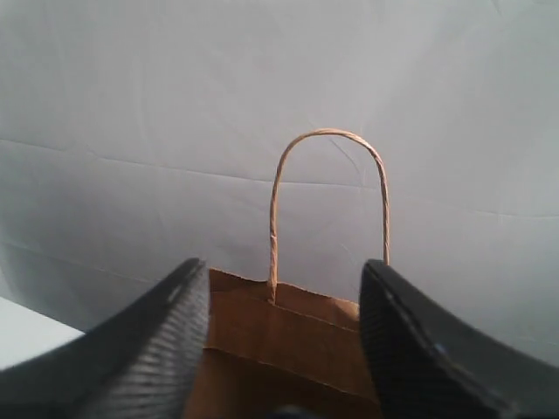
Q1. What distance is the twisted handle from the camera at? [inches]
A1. 21.5

